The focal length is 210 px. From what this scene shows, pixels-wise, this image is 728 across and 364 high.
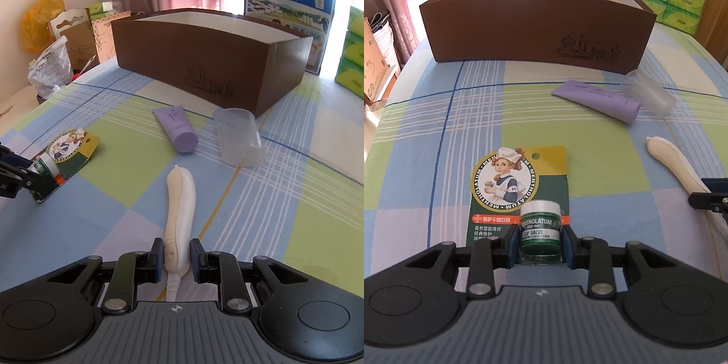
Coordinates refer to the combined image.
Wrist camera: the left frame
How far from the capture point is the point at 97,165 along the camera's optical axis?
232 mm

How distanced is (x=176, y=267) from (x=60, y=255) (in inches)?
4.53

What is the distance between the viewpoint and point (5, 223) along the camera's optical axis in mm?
181

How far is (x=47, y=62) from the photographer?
806mm

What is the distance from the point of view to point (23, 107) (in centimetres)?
93.9

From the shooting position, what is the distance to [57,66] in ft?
2.813

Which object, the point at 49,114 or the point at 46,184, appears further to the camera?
the point at 49,114

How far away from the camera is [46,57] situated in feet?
2.562

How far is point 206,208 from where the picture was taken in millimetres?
194

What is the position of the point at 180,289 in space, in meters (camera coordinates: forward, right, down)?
(0.135, -0.001, 0.077)

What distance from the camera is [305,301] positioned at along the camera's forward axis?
51mm

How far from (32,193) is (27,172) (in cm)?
4.0

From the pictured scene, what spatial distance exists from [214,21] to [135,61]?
247 mm

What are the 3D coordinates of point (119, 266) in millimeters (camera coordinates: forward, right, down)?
(79, -26, 34)

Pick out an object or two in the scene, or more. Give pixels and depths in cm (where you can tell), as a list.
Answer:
- clear plastic cup [239, 137]
- purple tube [177, 129]: 22.8 cm
- large brown open box [205, 64]: 26.2 cm
- checked tablecloth [317, 196]: 19.9 cm

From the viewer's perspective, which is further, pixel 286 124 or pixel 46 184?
pixel 286 124

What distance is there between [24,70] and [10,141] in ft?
4.664

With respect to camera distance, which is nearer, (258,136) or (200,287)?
(200,287)
